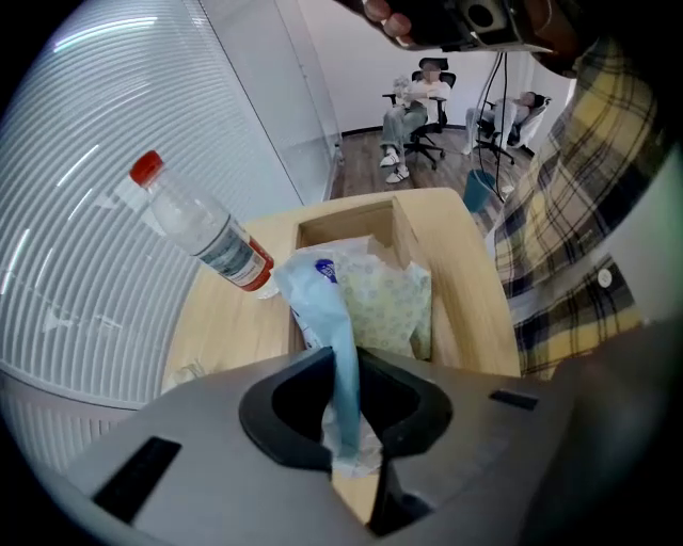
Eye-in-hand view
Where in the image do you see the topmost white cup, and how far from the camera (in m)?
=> I'd need a view that shows the topmost white cup, and this one doesn't.
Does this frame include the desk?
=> yes
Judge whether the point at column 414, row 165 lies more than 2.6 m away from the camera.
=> no
